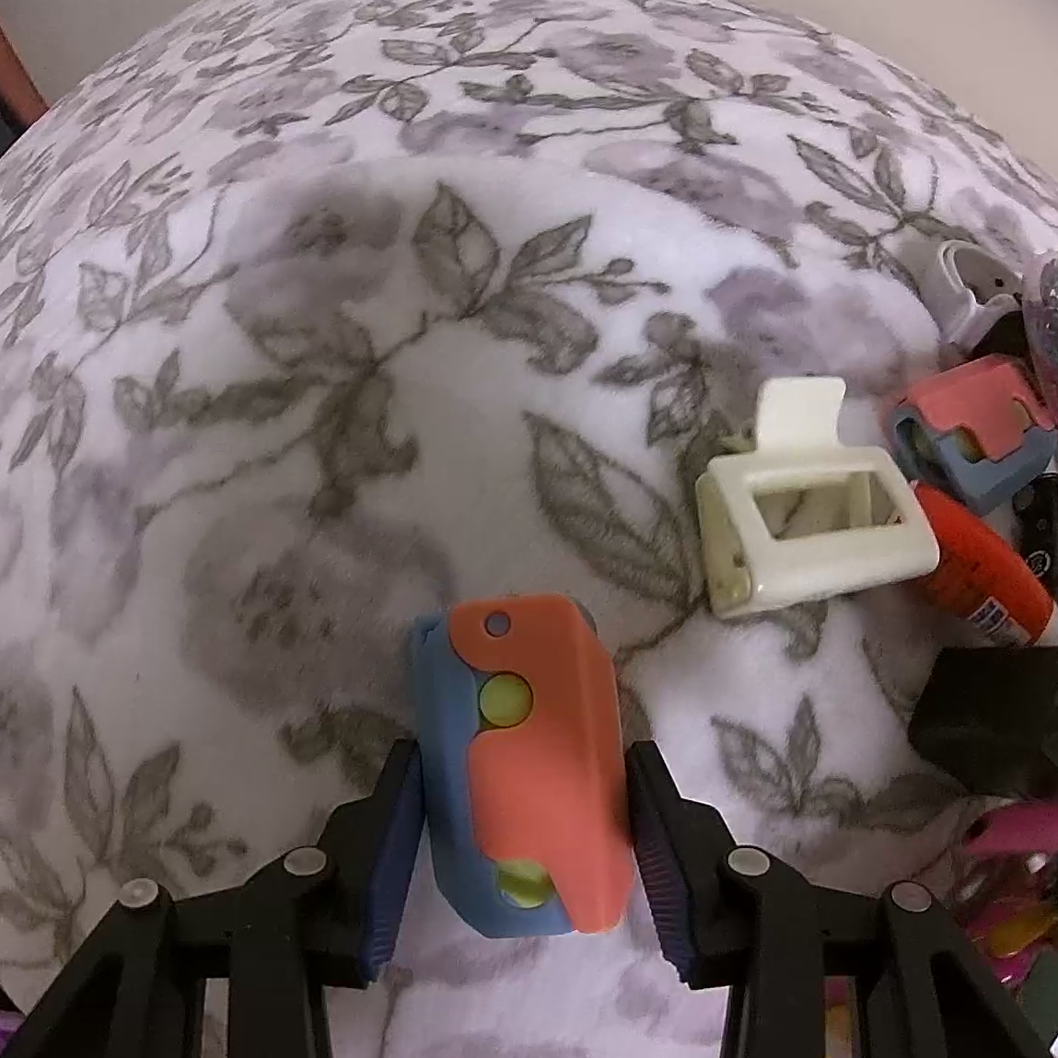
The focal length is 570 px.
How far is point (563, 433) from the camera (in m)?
0.138
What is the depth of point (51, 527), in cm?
14.0
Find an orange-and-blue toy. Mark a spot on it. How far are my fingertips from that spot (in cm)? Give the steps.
Where the fingertips would meet: pixel (518, 759), depth ≈ 13.1 cm
Orange-and-blue toy: pixel (514, 679), depth ≈ 11.0 cm
Ahead = object depth − fingertip depth = 11.0 − 13.1 = -2.1 cm
Right of the fingertips ≈ -0.1 cm
Down from the fingertips ≈ -2.2 cm
Straight-line distance = √(ahead² + right² + down²) = √((-2.1)² + (-0.1)² + (-2.2)²) = 3.0 cm
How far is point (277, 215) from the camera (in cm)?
15.0
